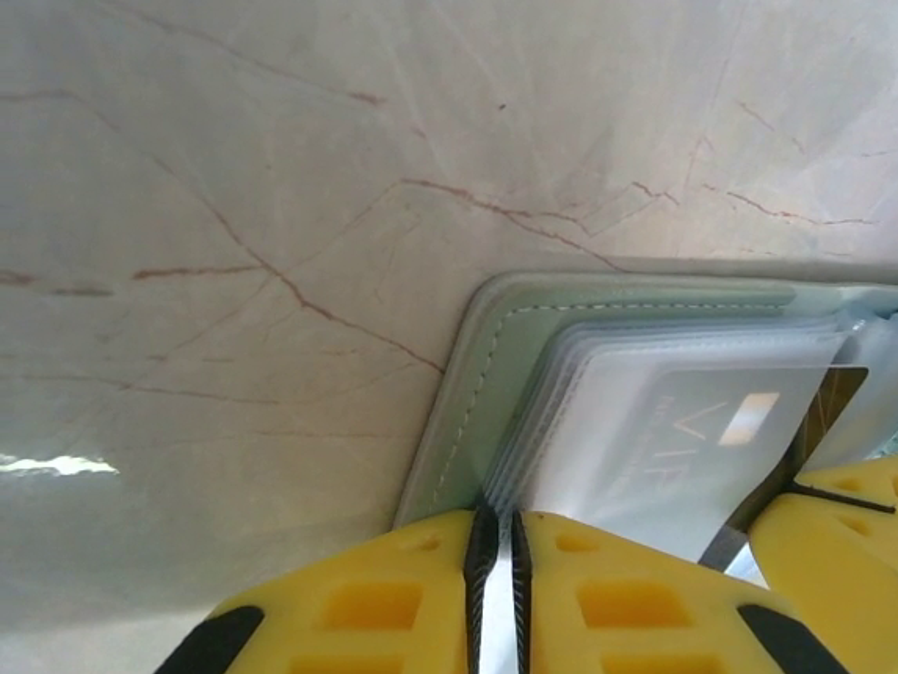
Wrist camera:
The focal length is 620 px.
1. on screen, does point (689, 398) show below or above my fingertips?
Above.
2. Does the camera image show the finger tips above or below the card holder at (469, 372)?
Below.
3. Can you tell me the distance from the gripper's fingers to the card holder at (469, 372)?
Around 0.034 m.
